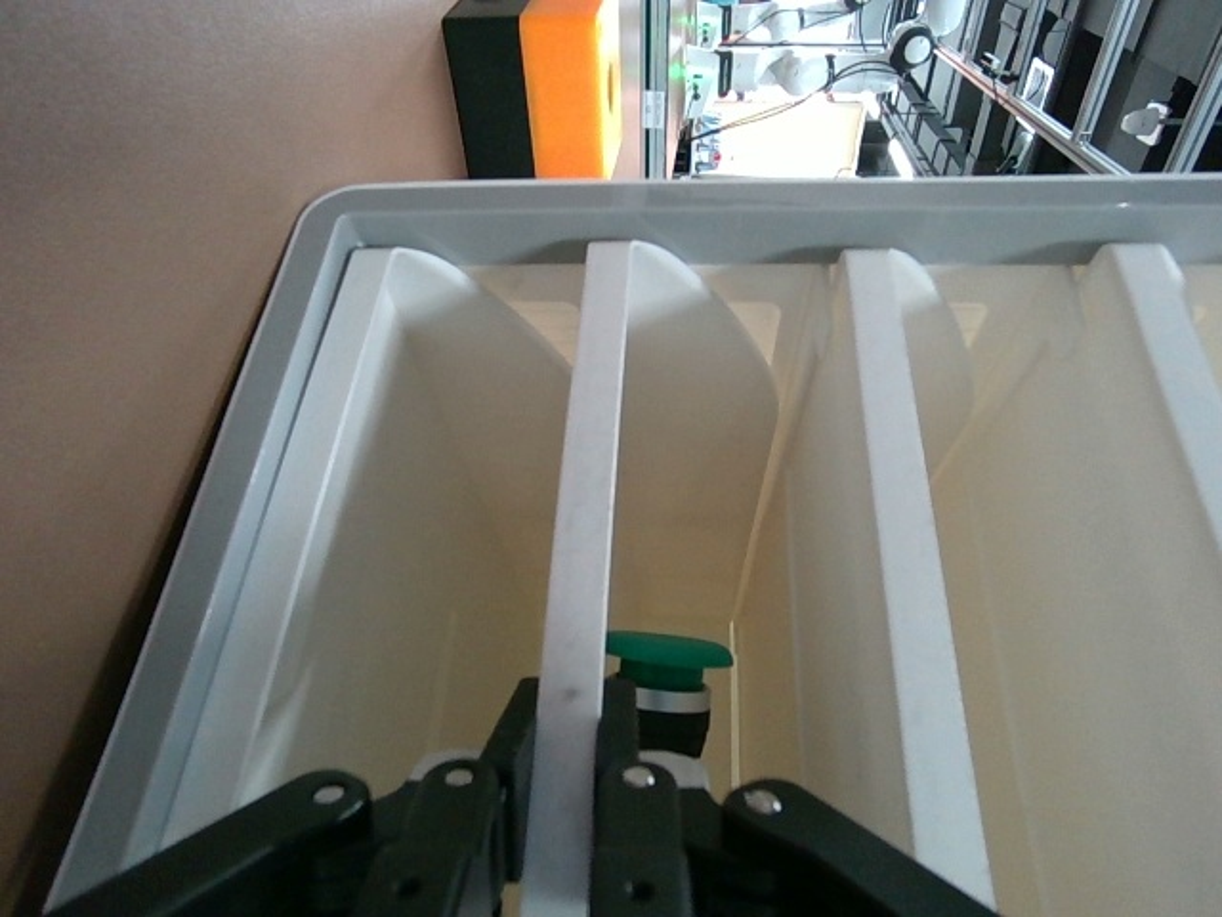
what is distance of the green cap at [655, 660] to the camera approx. 19.8 centimeters
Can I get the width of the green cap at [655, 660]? approx. 1.4 centimeters
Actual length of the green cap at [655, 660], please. approx. 2.9 centimeters
